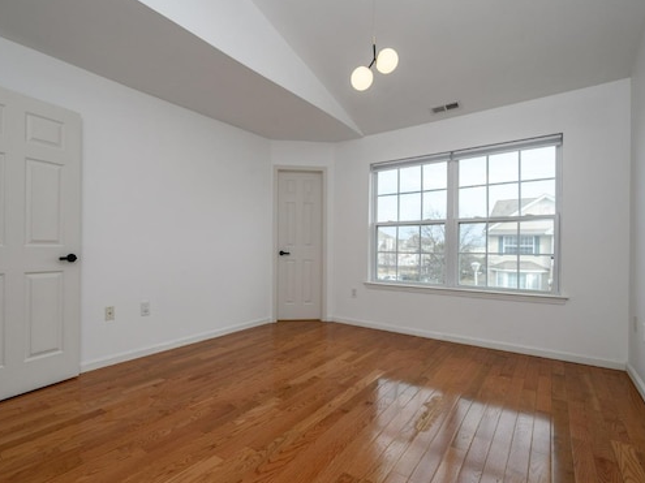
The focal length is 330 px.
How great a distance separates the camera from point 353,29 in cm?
298

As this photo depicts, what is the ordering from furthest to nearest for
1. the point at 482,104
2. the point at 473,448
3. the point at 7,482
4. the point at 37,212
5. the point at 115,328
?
the point at 482,104, the point at 115,328, the point at 37,212, the point at 473,448, the point at 7,482

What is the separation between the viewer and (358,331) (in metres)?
4.11

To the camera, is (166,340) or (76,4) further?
(166,340)

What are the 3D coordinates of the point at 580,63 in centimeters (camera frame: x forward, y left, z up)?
(300, -212, 148)

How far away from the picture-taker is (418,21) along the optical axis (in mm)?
2870

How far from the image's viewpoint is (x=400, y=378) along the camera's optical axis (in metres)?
2.68

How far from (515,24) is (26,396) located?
14.9ft

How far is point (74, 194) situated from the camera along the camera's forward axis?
8.01ft

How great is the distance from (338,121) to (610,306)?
315 cm

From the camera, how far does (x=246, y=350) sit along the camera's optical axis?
3203 millimetres

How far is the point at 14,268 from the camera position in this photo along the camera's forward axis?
82.5 inches

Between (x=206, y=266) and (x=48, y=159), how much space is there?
68.9 inches

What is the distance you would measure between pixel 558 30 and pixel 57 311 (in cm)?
441

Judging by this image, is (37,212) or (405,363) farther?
(405,363)

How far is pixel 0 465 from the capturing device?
1.41 m

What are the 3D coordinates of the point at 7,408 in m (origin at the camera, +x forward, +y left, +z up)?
(1.92, 2.02, -1.07)

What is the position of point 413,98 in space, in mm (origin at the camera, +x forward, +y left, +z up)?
(3664, -942, 1515)

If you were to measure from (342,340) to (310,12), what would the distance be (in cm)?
318

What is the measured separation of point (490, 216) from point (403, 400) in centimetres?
230

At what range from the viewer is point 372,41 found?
10.1 ft

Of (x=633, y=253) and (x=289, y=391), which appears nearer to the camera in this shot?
(x=289, y=391)

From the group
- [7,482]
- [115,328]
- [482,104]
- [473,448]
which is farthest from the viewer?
[482,104]
